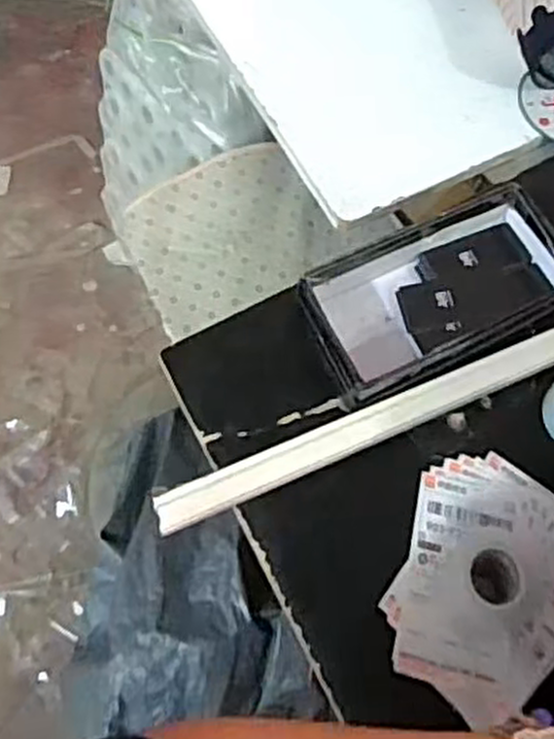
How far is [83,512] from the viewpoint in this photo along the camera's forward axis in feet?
4.468

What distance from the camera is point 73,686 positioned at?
121.7cm

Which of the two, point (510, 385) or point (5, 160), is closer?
point (510, 385)

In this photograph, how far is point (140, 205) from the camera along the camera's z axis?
1.070 metres

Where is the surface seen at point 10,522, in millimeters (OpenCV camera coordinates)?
(-408, 214, 1329)

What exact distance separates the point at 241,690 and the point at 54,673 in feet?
1.084

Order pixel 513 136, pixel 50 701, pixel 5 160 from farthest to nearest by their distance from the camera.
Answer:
pixel 5 160 > pixel 50 701 > pixel 513 136

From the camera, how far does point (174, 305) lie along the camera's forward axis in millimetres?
1056

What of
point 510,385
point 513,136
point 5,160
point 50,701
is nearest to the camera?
point 510,385

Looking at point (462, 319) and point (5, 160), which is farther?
point (5, 160)

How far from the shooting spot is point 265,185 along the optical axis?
3.432ft

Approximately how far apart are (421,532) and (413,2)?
577 millimetres

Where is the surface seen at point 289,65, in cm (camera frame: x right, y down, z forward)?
(1.1, -31.8, 76.2)

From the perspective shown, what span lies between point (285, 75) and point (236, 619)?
72.0cm

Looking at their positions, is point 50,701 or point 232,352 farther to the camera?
point 50,701

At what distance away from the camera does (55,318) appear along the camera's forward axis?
148.2cm

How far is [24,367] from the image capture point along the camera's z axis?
1.448 metres

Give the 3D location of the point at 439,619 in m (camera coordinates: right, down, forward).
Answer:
(0.111, 0.158, 0.573)

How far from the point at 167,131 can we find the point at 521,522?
0.800 m

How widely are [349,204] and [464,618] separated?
34.1 cm

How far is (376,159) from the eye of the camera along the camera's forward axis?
726 millimetres

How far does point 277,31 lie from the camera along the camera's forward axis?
2.590 ft

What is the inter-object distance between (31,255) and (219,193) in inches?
25.38
